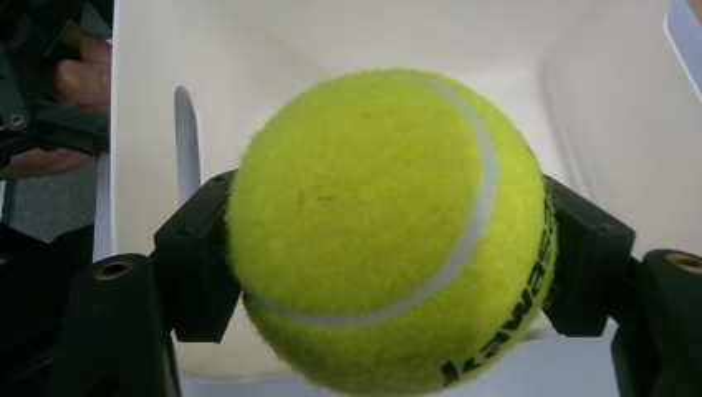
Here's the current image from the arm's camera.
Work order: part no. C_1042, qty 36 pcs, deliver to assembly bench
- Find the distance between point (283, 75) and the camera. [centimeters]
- Approximately 24.8 cm
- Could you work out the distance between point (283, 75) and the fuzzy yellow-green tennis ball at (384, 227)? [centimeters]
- Approximately 21.3 cm
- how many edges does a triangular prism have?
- A triangular prism has 9 edges.
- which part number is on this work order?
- The part number on the work order is C_1042.
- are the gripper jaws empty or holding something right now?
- Holding something
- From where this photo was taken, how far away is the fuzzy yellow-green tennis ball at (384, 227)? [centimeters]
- Approximately 6.2 cm
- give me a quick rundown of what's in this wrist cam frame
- A yellow-green tennis ball with a pale curved seam and black lettering is held between two black gripper jaws. Behind it is a white plastic container with a slot in its side. At the left edge there's a hand next to some black hardware.
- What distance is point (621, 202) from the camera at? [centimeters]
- Approximately 22.6 cm
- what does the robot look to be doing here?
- It seems to be picking up or placing a tennis ball at a white plastic bin.
